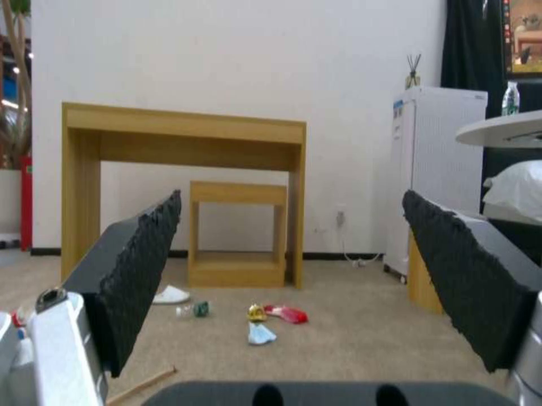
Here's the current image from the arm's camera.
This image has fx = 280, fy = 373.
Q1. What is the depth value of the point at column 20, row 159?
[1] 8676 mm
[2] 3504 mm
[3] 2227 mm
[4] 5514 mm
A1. [3] 2227 mm

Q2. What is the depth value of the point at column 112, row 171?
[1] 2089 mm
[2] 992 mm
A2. [1] 2089 mm

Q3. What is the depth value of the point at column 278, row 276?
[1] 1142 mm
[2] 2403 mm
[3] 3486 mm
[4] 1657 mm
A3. [4] 1657 mm

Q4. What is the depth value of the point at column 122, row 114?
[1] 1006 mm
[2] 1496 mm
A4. [2] 1496 mm

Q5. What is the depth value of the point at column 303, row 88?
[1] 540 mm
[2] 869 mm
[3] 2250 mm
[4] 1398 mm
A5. [3] 2250 mm

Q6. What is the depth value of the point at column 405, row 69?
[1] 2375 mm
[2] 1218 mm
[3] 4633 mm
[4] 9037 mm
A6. [1] 2375 mm

